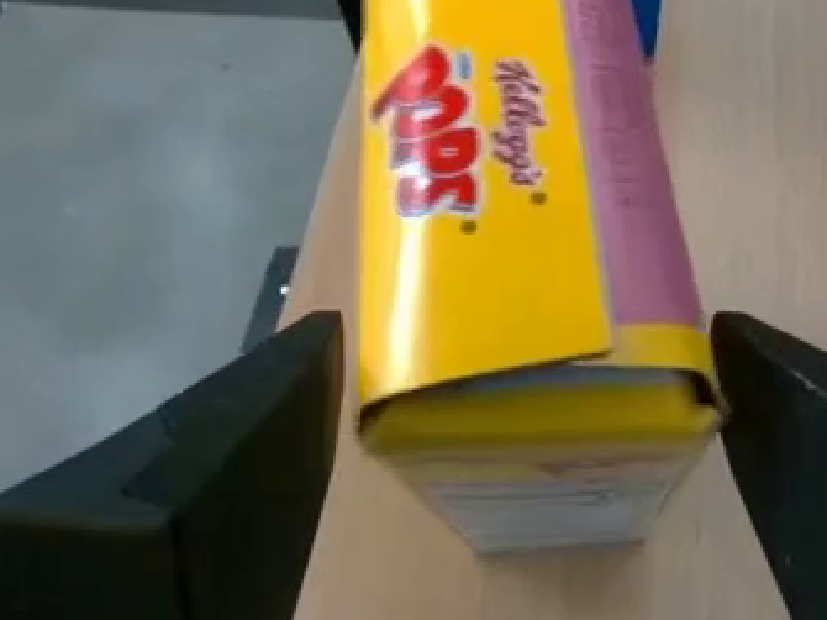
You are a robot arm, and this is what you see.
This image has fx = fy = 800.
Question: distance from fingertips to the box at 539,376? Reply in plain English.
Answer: Distance from the claw tips to the box at 539,376 is estimated at 0.026 m.

